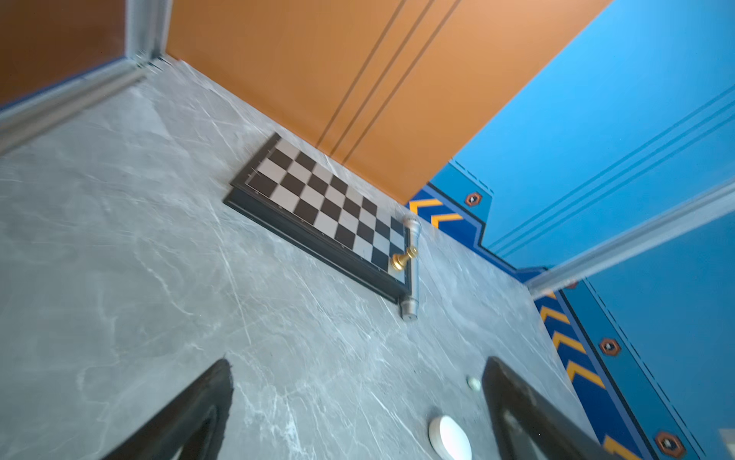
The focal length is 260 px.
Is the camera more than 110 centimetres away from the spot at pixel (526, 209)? no
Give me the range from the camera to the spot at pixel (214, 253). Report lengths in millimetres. 312 millimetres
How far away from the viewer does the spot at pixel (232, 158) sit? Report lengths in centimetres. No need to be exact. 41 centimetres
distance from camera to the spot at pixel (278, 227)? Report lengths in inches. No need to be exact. 15 inches
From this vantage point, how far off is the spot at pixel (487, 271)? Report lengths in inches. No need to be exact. 30 inches
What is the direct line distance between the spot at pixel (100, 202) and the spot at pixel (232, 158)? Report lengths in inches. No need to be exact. 7 inches
